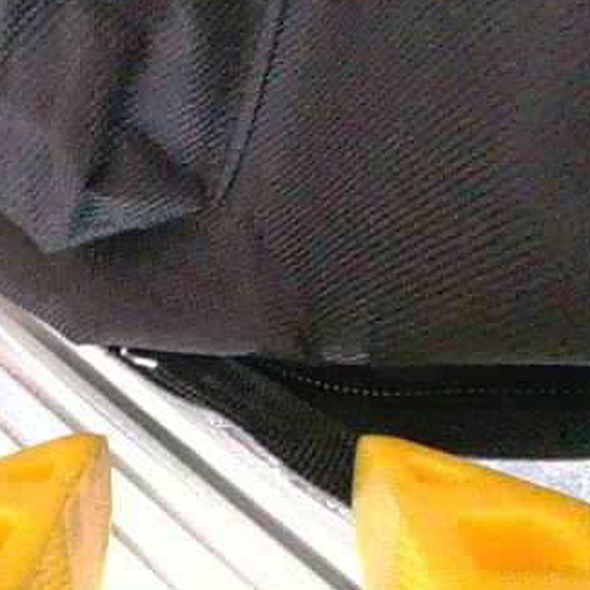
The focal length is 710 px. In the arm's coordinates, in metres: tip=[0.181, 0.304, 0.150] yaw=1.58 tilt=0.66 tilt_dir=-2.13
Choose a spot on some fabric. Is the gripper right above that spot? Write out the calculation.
Fabric: at (82, 93)
Going straight down, the gripper lands at: (358, 375)
Gap right in the picture ~ -0.030 m
Gap up in the picture ~ 0.049 m
Picture right, in the arm's axes = (cos(yaw), sin(yaw)) = (cos(1.58), sin(1.58)) = (-0.009, 1.000)
Picture up, in the arm's axes = (-sin(yaw), cos(yaw)) = (-1.000, -0.009)
Move = gap right * picture right + gap up * picture up = -0.030 * (-0.009, 1.000) + 0.049 * (-1.000, -0.009) = (-0.049, -0.030) m
New position = tip + move = (0.181, 0.304) + (-0.049, -0.030) = (0.132, 0.274) m
Distance to move = sqrt((-0.049)**2 + (-0.030)**2) = 0.057 m
Lined up (within 0.02 m)? 0.057 >= 0.02, so no
